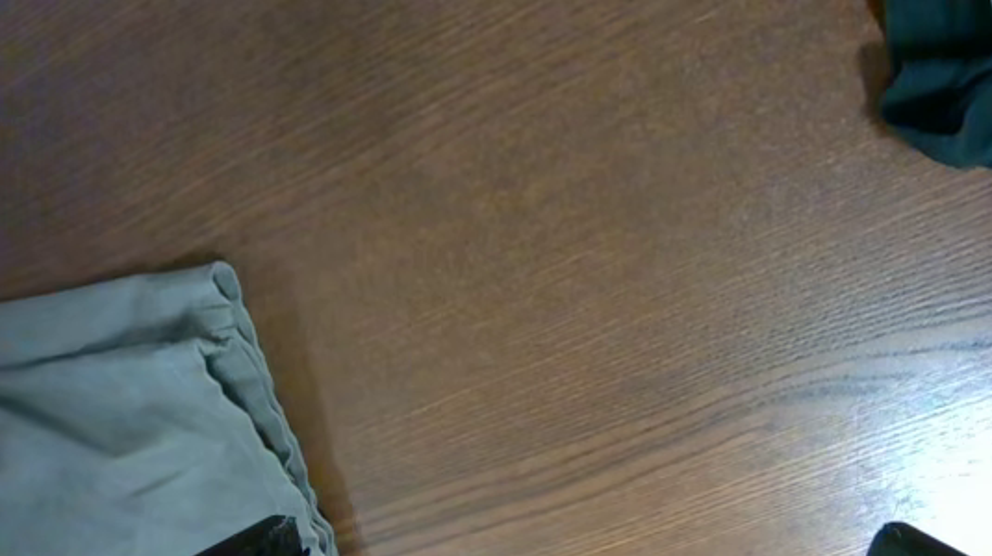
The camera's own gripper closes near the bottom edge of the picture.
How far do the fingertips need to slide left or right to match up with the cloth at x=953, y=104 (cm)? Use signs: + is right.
+13.7
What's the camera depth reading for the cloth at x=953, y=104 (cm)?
22.3
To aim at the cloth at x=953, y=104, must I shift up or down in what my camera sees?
up
